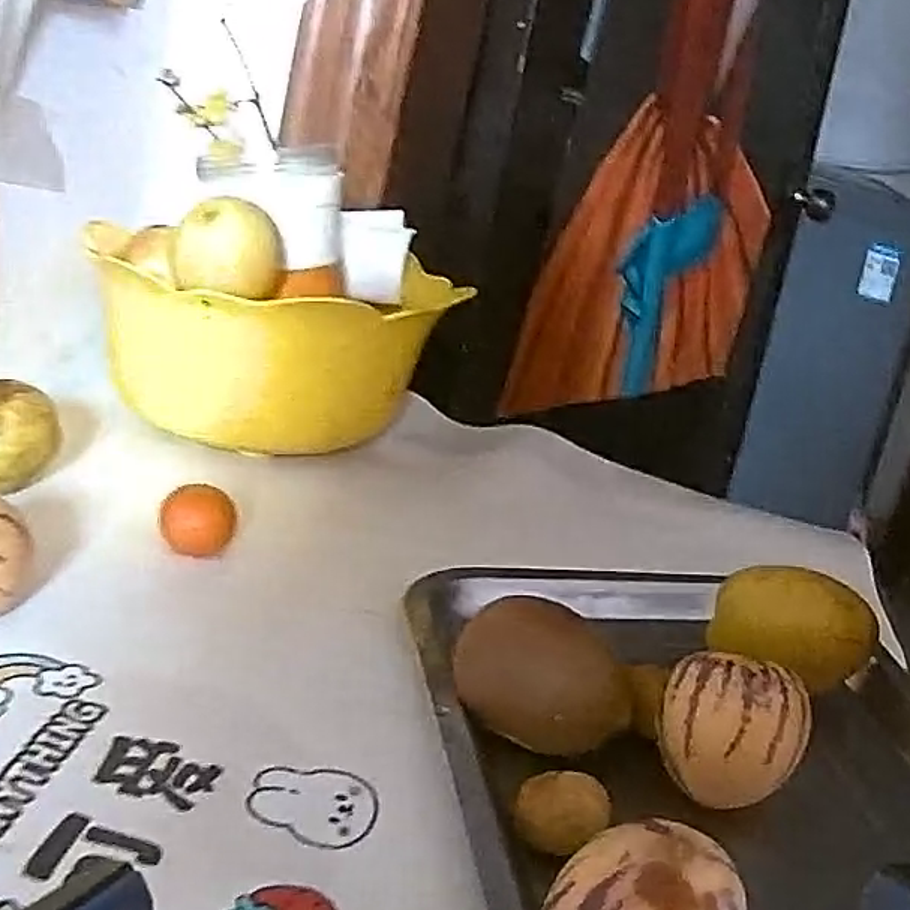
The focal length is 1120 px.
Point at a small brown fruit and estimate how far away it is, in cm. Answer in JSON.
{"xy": [564, 811], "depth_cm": 32.8}
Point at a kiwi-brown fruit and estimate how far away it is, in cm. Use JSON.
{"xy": [537, 675], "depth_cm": 36.9}
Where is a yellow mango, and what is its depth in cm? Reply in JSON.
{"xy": [796, 627], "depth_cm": 41.8}
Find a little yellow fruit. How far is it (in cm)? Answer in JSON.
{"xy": [646, 694], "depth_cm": 39.4}
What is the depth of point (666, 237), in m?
1.190
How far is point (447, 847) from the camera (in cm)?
33.1
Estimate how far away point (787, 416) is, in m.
2.012
